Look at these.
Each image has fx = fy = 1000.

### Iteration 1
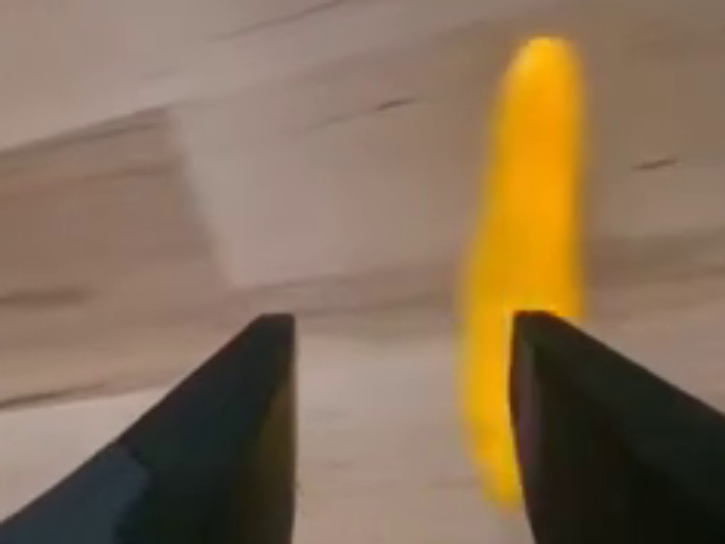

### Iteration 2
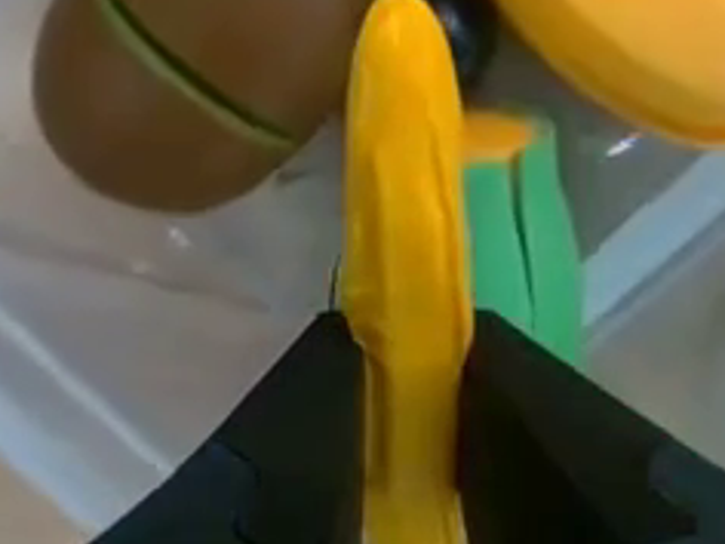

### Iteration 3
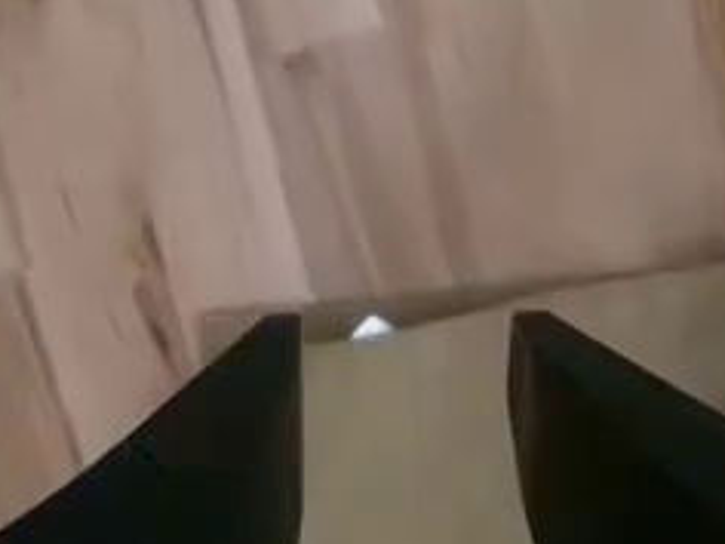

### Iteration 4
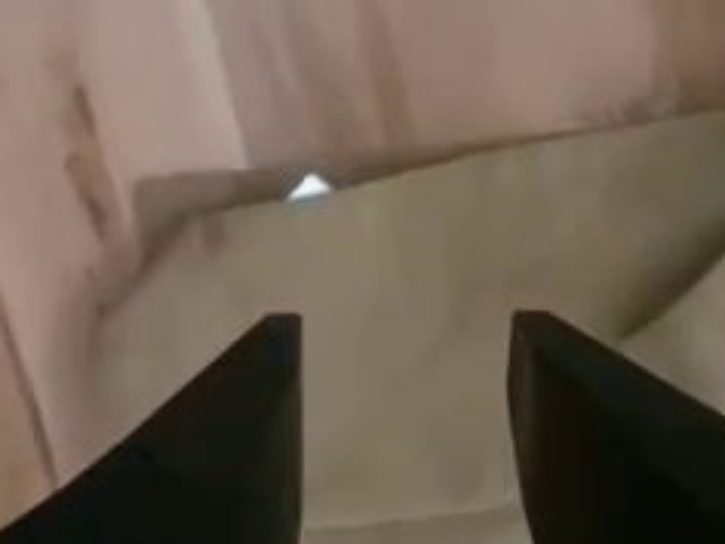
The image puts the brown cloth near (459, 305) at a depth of 315 mm.
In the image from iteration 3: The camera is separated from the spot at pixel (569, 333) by 100 mm.
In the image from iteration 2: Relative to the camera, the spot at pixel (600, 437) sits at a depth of 77 mm.
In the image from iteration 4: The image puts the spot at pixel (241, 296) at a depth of 318 mm.
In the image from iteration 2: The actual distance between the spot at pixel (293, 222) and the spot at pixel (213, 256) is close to 21 mm.
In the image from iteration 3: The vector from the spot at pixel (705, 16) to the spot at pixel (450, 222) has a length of 98 mm.
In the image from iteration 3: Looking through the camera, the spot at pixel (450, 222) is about 313 mm away.
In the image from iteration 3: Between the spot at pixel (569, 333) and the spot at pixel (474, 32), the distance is 220 mm.
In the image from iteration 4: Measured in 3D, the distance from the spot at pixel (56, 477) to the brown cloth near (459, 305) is 145 mm.
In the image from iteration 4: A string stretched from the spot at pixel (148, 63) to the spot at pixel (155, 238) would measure 56 mm.
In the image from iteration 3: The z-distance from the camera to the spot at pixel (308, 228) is 319 mm.
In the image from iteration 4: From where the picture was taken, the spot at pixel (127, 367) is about 329 mm away.
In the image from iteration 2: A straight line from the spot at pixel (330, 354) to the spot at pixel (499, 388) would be 16 mm long.
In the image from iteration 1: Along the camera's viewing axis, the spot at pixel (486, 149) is 138 mm out.
